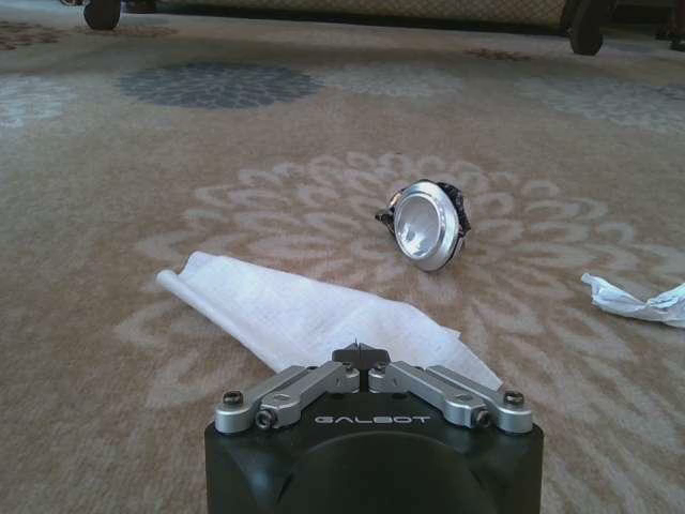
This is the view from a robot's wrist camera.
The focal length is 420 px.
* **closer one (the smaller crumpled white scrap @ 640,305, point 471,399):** Point 471,399
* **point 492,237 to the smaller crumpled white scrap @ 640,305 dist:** 12.3 centimeters
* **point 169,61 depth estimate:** 91.6 centimeters
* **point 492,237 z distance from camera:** 36.8 centimeters
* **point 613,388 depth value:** 23.5 centimeters
